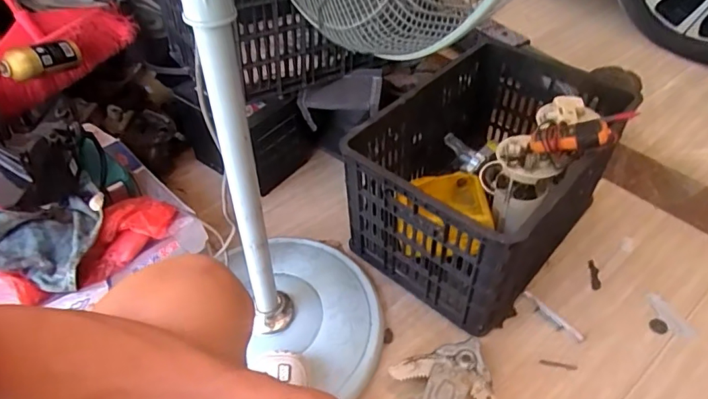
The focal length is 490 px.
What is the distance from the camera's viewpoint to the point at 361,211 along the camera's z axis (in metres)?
0.887

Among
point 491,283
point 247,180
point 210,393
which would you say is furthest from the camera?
point 491,283

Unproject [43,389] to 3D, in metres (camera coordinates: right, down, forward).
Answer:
(-0.169, 0.103, 0.265)

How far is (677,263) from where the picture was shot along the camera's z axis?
924 mm

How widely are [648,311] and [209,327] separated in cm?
81.2

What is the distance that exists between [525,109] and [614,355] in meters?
0.514

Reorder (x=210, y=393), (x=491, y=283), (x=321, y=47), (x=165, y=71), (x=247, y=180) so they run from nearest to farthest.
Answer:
1. (x=210, y=393)
2. (x=247, y=180)
3. (x=491, y=283)
4. (x=321, y=47)
5. (x=165, y=71)

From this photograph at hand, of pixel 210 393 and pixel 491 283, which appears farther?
pixel 491 283

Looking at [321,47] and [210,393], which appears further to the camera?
[321,47]

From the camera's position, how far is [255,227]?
675 millimetres

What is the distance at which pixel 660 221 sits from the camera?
1003mm

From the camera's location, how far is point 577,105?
879 mm

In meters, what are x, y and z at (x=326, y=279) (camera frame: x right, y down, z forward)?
(-0.050, 0.147, 0.890)

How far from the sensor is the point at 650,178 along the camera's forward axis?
3.596 ft

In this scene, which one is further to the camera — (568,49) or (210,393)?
(568,49)

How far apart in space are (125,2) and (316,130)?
515 mm

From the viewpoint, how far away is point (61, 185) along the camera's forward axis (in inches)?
31.86

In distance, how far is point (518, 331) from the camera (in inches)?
33.43

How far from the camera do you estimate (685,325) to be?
0.842 metres

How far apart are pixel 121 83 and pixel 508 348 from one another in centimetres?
101.0

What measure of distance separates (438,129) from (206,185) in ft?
1.793

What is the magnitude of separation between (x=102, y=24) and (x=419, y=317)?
0.880 meters

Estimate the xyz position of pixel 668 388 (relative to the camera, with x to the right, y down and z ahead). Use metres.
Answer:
(0.499, 0.300, 0.772)
